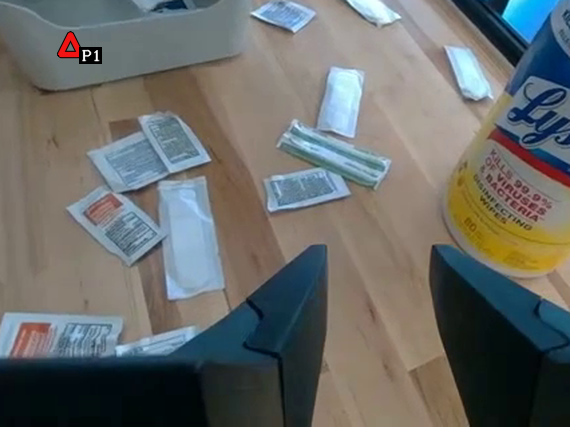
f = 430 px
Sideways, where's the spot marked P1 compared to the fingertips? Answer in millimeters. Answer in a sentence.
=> Taken left-right from the claw, the spot marked P1 is located 207 mm to the left.
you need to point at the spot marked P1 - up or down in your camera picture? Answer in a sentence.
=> In image space, the end effector points at the spot marked P1 after moving up.
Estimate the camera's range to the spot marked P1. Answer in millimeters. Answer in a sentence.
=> By my estimate, the spot marked P1 is 307 mm from the camera.
